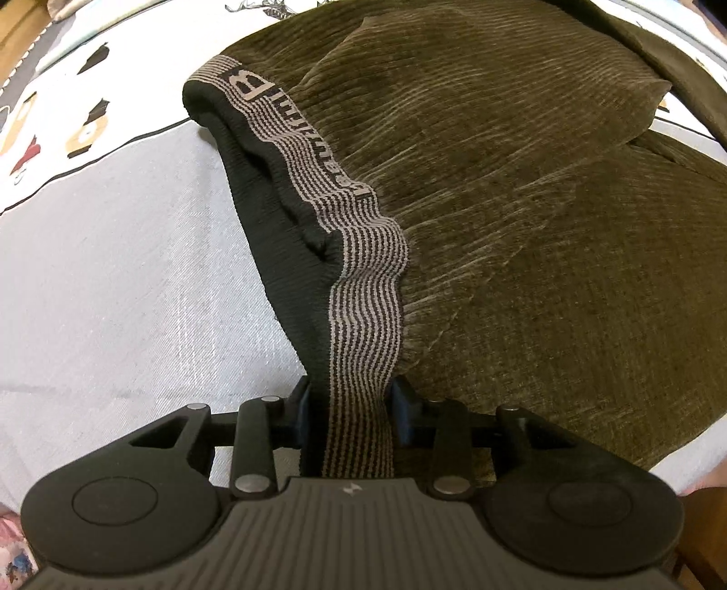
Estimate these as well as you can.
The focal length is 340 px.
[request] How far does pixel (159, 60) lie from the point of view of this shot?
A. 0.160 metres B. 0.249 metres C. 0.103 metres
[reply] B
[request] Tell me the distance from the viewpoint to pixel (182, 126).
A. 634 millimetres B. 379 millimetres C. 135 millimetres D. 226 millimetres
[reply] D
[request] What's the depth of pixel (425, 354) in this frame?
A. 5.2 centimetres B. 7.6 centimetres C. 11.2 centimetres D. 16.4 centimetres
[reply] D
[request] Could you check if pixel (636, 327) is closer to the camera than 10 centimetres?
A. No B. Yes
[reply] A
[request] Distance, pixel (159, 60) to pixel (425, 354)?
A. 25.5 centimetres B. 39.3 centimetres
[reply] B
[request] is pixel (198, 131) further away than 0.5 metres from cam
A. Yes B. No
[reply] B
